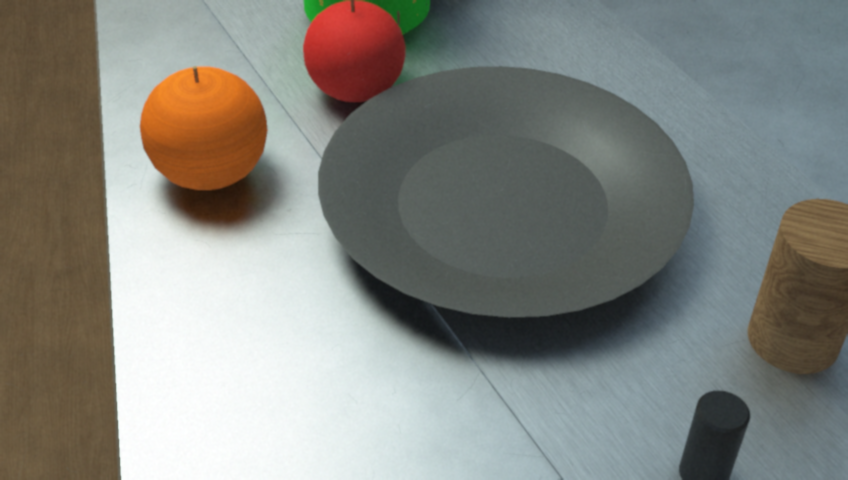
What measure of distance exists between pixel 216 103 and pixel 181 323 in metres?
0.126

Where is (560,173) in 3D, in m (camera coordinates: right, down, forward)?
(0.083, -0.040, 0.704)

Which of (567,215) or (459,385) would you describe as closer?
(459,385)

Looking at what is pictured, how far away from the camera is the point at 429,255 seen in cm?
65.2

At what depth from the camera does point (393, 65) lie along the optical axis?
0.729 m

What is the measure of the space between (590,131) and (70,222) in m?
1.364

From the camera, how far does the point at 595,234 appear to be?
66.6 cm

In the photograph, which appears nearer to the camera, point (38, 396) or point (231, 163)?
point (231, 163)

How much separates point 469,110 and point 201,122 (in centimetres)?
17.6

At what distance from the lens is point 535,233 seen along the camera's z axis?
0.666 metres

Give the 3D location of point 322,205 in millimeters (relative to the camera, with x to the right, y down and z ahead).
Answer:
(-57, -19, 653)

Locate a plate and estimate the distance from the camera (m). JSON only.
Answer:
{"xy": [505, 191], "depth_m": 0.691}

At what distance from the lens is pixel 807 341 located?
22.93 inches

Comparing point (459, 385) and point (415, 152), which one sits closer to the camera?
point (459, 385)

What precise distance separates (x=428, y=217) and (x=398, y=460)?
0.165 metres

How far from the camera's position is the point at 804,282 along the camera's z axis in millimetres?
558

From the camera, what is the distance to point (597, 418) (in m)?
0.578

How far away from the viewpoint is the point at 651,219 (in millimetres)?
661
